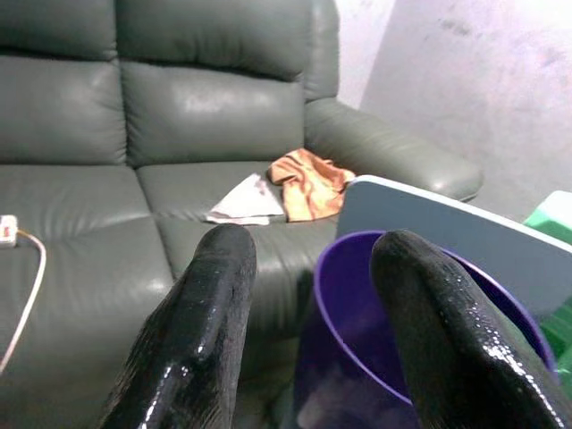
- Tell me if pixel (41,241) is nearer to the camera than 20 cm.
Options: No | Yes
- No
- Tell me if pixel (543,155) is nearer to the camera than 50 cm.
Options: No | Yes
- No
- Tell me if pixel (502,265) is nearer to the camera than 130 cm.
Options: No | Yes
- Yes
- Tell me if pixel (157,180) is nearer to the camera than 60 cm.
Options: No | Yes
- No
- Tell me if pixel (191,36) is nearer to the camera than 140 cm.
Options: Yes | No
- Yes
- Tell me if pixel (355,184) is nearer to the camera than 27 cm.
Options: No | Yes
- No
